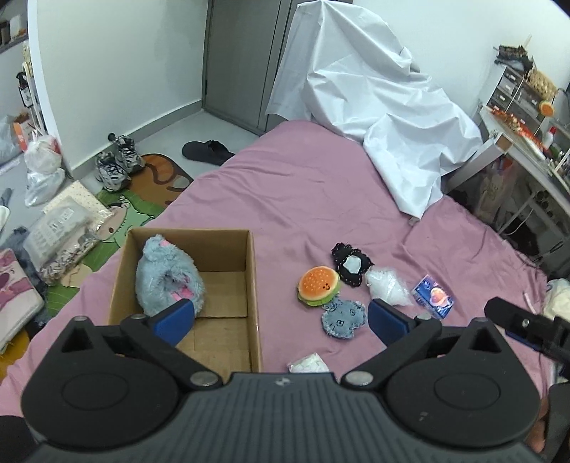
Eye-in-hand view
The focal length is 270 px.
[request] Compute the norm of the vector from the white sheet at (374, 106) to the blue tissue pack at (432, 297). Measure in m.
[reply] 0.563 m
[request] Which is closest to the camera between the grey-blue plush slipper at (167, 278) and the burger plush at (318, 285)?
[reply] the grey-blue plush slipper
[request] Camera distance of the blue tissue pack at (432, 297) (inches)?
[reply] 14.6 in
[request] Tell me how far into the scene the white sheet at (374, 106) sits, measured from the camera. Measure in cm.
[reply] 66.9 cm
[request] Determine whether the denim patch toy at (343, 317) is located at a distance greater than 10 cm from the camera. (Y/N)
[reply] Y
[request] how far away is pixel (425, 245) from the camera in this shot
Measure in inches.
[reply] 18.2 in
